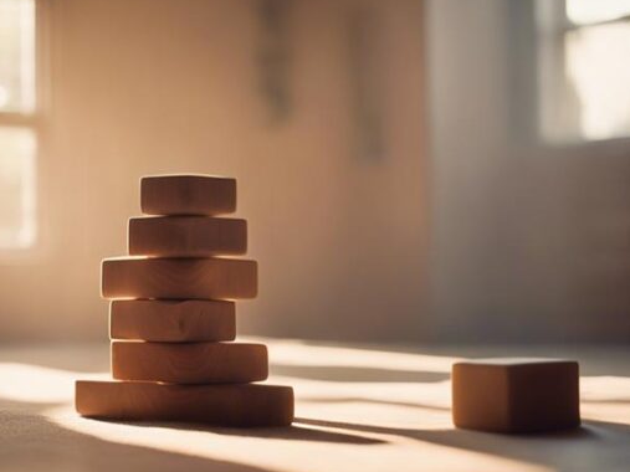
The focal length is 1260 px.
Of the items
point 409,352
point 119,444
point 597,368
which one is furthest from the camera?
point 409,352

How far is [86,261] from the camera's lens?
8.98 meters

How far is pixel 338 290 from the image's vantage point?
8923 mm

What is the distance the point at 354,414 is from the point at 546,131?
17.1ft

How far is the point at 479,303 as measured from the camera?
355 inches

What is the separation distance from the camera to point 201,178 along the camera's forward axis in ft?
12.4

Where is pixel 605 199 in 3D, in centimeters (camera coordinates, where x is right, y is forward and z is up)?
(189, 826, 24)

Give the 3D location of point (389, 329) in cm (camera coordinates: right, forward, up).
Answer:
(51, 860, -64)

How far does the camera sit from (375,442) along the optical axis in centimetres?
319

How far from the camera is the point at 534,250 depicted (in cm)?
875

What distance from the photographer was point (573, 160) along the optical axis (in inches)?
333

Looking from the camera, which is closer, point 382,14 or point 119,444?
point 119,444

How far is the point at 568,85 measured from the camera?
8684 mm

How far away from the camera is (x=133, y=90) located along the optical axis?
915 cm

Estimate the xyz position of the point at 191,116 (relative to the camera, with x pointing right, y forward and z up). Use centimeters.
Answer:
(-91, 924, 88)

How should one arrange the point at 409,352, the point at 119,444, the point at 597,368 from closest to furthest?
the point at 119,444 < the point at 597,368 < the point at 409,352

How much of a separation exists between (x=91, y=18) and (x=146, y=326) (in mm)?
5727

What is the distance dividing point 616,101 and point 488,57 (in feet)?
3.56

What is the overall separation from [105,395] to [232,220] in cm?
66

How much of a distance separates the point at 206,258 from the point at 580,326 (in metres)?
5.11

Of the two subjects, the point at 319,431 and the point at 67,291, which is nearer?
the point at 319,431

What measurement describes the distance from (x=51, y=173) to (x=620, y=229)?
157 inches

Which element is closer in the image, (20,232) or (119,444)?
(119,444)
